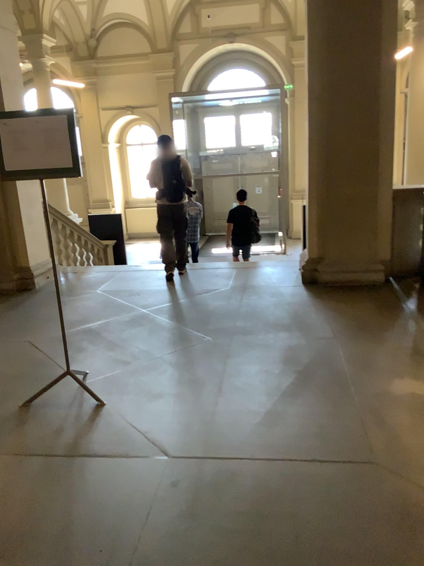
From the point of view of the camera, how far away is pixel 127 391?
323 centimetres

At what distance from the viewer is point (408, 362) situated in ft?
11.3

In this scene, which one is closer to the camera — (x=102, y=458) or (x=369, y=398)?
(x=102, y=458)

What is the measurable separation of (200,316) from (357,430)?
7.42 ft

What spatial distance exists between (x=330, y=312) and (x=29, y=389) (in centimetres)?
272

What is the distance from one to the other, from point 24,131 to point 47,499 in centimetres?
204

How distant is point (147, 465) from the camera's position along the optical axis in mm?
2440

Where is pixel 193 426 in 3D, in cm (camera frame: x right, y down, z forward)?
(-10, 82, 276)

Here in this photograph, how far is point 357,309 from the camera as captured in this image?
462 centimetres

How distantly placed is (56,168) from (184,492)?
1980mm

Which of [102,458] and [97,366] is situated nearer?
[102,458]

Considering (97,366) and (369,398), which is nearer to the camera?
(369,398)

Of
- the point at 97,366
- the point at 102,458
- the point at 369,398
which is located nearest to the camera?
the point at 102,458

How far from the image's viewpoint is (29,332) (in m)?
4.40

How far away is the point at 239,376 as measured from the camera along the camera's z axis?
3.35 m

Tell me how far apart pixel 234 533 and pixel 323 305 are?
10.2ft

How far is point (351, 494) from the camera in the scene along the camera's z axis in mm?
2139

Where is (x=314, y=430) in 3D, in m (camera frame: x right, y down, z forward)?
(0.56, 0.81, 2.64)

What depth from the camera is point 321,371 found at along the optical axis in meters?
3.34

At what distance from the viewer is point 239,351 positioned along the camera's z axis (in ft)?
12.4

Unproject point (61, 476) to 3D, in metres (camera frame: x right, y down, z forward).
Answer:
(-0.75, 0.96, 2.40)

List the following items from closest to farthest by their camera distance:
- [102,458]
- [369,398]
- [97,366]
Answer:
1. [102,458]
2. [369,398]
3. [97,366]

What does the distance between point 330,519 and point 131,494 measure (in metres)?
0.89
